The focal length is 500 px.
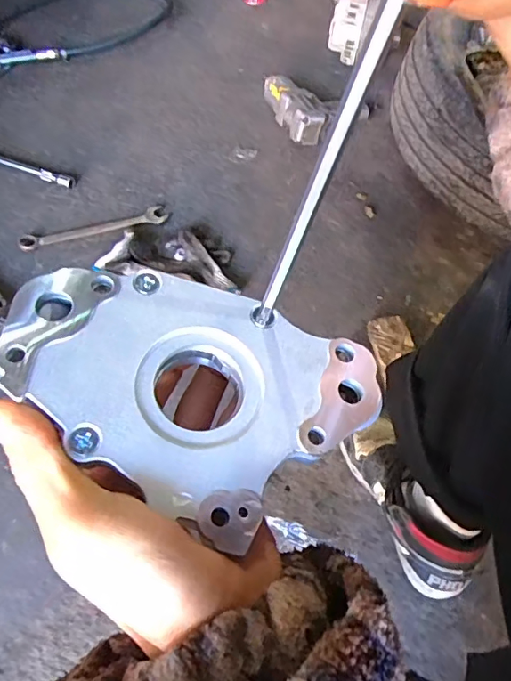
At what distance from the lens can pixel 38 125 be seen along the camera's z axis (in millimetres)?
1028

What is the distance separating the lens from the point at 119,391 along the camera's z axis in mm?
202

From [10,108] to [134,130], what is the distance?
0.894 feet

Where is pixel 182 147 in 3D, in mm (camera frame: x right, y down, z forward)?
(-148, -395, 1023)

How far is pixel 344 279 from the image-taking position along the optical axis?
92.0cm

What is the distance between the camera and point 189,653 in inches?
6.14

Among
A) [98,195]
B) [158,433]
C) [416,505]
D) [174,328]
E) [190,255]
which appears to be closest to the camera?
[158,433]

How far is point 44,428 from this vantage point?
188mm

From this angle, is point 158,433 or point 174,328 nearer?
point 158,433

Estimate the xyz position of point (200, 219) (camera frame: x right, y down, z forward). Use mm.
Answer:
(-99, -219, 906)

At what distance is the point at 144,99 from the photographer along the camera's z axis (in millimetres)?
1099

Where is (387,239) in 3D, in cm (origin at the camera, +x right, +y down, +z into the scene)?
(26.3, -20.2, 99.7)

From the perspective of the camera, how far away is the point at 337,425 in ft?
0.702

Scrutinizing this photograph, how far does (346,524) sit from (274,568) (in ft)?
1.808

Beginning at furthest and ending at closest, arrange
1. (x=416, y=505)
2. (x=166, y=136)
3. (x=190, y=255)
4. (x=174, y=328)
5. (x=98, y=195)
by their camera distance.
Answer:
1. (x=166, y=136)
2. (x=98, y=195)
3. (x=190, y=255)
4. (x=416, y=505)
5. (x=174, y=328)

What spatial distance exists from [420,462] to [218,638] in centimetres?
44.1

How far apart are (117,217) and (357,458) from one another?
58.1 cm

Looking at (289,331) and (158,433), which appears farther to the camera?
(289,331)

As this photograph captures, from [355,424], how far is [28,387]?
13.4 cm

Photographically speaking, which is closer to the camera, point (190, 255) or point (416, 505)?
point (416, 505)

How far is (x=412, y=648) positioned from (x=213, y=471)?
0.586m

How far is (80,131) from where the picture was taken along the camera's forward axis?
101.8 centimetres

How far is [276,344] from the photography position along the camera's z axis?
0.227 m
